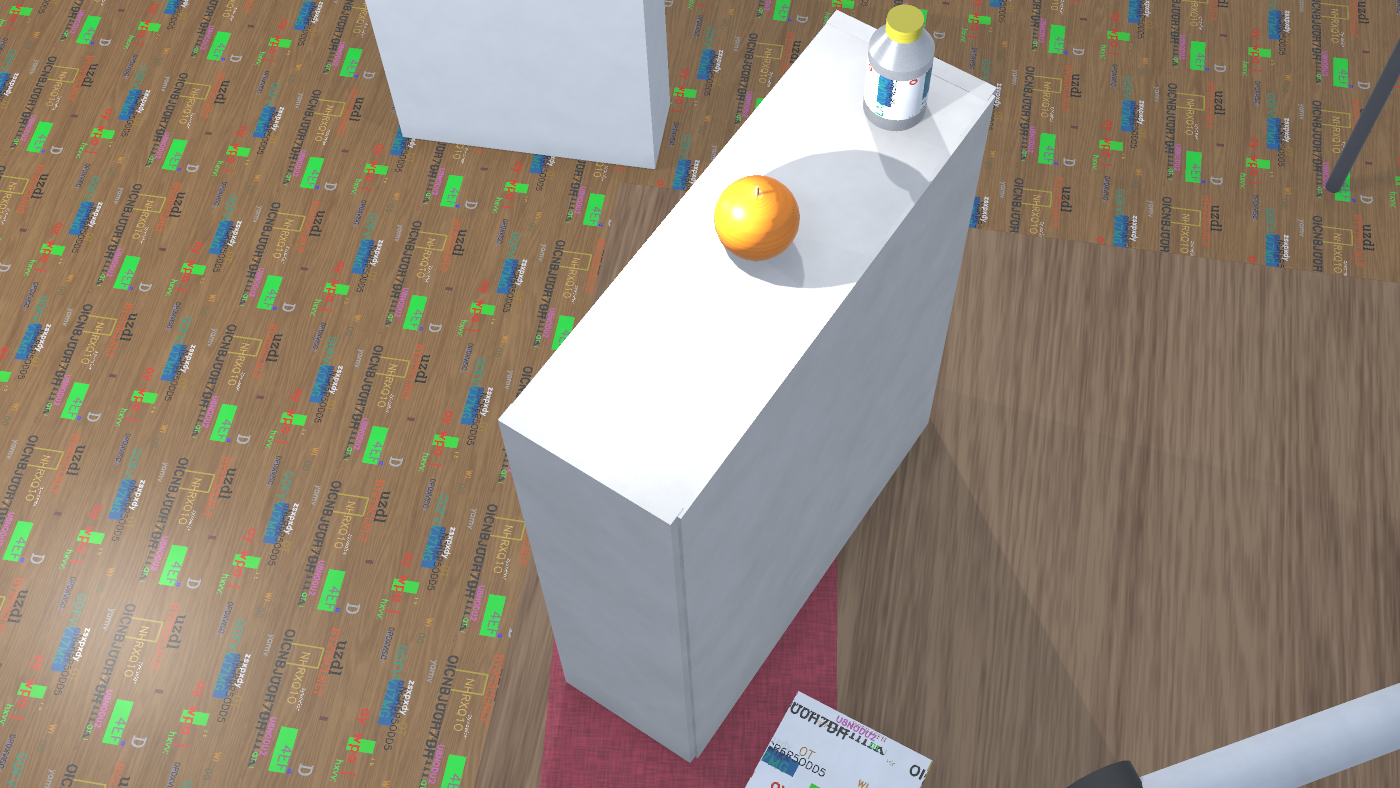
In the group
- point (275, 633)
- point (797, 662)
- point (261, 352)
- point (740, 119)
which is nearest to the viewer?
point (797, 662)

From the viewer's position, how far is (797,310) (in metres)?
1.36

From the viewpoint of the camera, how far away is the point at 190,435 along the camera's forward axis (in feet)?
9.48

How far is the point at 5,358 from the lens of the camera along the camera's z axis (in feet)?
9.76

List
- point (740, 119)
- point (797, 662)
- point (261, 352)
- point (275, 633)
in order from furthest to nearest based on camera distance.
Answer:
point (740, 119)
point (261, 352)
point (275, 633)
point (797, 662)

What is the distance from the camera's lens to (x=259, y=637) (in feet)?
8.88

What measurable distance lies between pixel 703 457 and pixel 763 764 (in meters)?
0.58

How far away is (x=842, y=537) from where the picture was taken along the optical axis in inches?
73.65

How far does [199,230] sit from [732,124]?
1008 mm

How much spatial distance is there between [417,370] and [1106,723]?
1.53 meters

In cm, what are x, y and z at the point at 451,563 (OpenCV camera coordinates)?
(-40.7, 27.7, 276.3)

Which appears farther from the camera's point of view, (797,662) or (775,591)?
(797,662)

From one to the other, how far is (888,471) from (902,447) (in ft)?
0.10

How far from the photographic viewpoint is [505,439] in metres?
1.34

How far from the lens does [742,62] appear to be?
327.0cm

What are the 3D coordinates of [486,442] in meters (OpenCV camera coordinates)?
(-0.363, 0.083, 2.872)

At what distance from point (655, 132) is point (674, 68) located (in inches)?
9.40

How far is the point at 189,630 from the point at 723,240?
167.7 centimetres

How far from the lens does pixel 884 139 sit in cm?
144.0

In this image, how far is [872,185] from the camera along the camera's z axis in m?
1.42

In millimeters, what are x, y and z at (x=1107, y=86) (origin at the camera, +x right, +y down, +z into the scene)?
(778, -587, 3223)

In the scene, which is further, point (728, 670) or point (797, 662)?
point (797, 662)

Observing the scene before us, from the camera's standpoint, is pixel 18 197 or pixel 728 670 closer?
pixel 728 670
